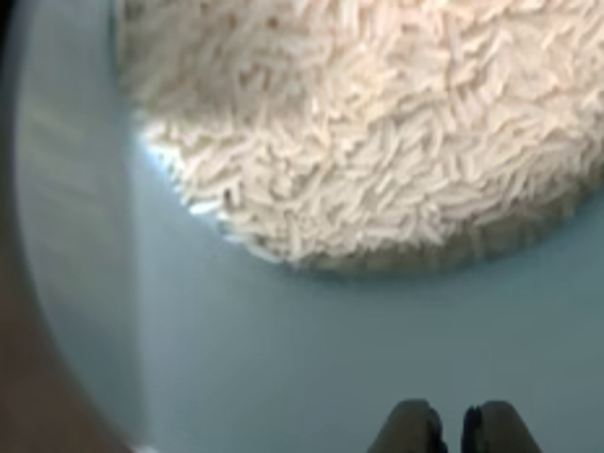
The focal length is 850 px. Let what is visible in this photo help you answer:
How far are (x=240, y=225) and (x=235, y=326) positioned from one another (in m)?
0.016

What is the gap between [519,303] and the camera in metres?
0.136

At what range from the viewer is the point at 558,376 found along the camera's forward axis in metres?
0.126

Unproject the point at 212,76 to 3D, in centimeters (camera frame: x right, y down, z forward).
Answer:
(-1.2, -2.0, 11.5)

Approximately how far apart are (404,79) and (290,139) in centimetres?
1.9

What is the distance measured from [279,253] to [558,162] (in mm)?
47

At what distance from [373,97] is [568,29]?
3.2 centimetres

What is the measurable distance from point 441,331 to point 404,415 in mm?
47

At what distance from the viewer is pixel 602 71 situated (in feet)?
0.417

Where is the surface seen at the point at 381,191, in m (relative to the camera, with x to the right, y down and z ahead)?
(0.012, -0.005, 0.131)

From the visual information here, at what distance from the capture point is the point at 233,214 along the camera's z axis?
0.127 m

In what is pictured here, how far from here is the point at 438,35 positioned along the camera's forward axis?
12.0 cm

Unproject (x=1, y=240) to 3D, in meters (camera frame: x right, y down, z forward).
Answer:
(-0.044, 0.002, 0.138)

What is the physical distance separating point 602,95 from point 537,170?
0.053 feet

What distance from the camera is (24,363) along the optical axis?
151 mm

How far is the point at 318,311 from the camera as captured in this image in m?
0.131

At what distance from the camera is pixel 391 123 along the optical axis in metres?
0.126

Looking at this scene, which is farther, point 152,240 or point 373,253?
point 373,253

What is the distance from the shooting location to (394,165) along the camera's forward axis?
0.425 feet

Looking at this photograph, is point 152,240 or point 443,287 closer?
point 152,240

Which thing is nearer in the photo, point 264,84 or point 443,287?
point 264,84
